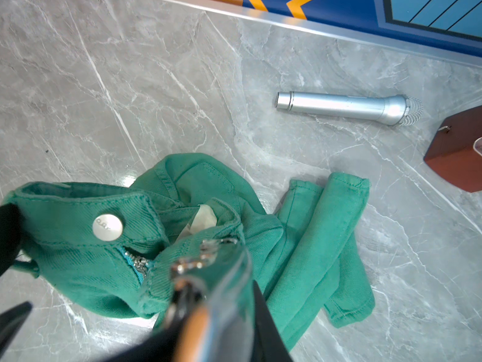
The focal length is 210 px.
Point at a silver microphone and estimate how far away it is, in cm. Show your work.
Location: (349, 108)
Edge pixels: (275, 106), (422, 111)
Size in pixels = sqrt((422 - 275)^2 + (111 - 106)^2) = 147 px
Real size: about 23.3 cm
Distance from the camera = focal length * real size / size in pixels = 210 * 23.3 / 147 = 33.3 cm
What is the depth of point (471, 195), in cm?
35.3
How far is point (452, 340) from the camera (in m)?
0.32
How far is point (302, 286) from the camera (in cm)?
25.9
